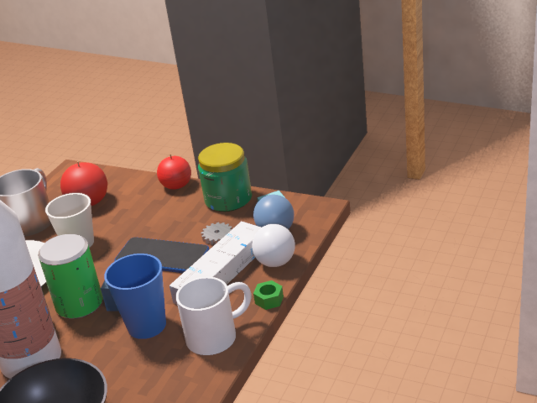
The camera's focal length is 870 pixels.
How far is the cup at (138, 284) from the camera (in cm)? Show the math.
True span ≈ 12.0 cm
Edges: (126, 256), (160, 332)
Apparent span = √((160 − 126)² + (332 − 256)²) = 83 px
Depth = focal length × true span ÷ apparent span = 870 × 12.0 ÷ 83 = 125.8 cm
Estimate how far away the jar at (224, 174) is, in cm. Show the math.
True span ≈ 12.0 cm
Edges: (219, 143), (230, 211)
Apparent span = √((230 − 219)² + (211 − 143)²) = 69 px
Depth = focal length × true span ÷ apparent span = 870 × 12.0 ÷ 69 = 151.3 cm
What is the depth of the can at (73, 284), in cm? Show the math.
True span ≈ 12.6 cm
Edges: (58, 236), (83, 316)
Apparent span = √((83 − 58)² + (316 − 236)²) = 84 px
Depth = focal length × true span ÷ apparent span = 870 × 12.6 ÷ 84 = 130.5 cm
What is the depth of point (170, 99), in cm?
373.7
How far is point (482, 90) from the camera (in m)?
3.329
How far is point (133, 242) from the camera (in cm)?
145.7
